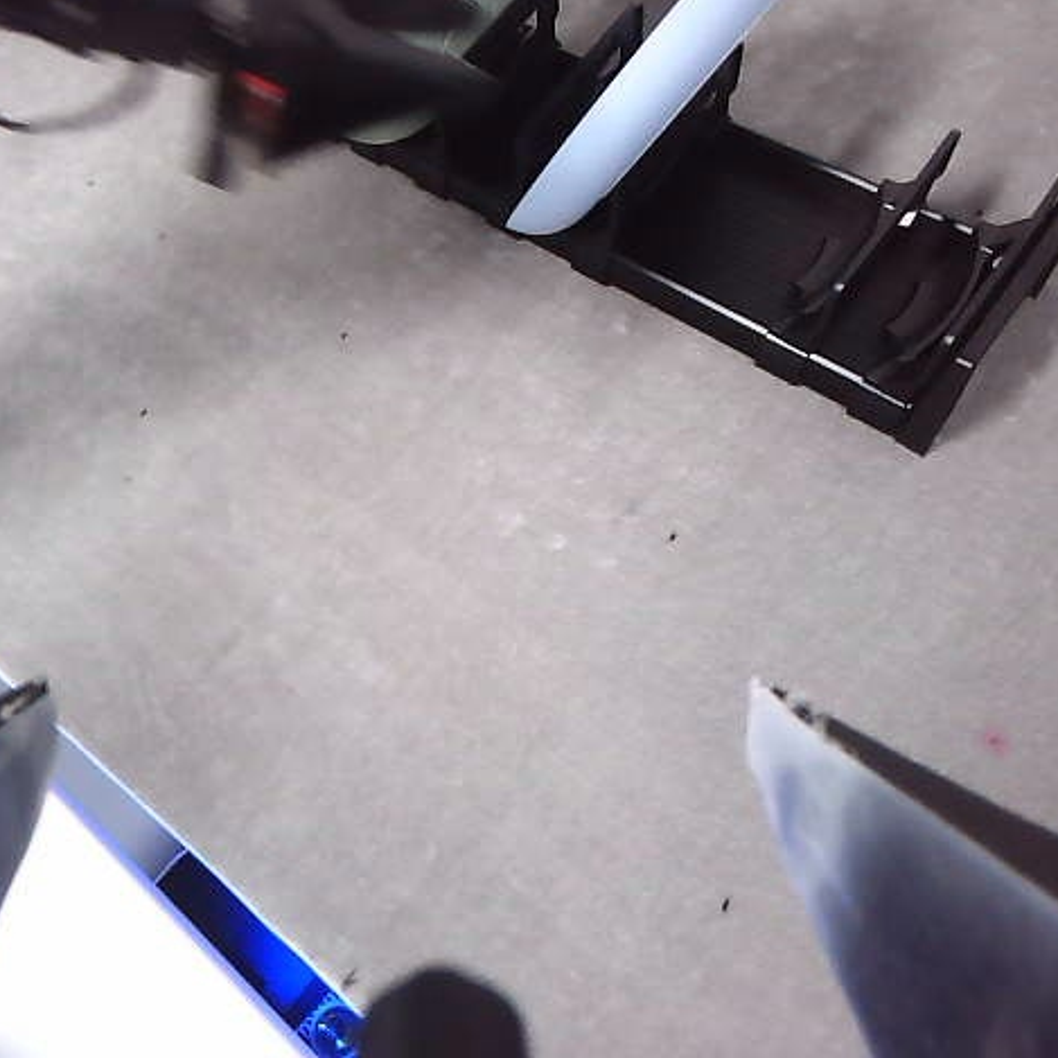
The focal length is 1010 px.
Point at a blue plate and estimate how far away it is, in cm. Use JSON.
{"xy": [648, 77], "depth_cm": 37.8}
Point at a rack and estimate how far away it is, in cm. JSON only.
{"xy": [790, 233], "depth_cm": 54.2}
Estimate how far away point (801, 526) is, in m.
0.483
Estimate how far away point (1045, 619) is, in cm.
44.6
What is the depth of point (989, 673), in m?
0.442
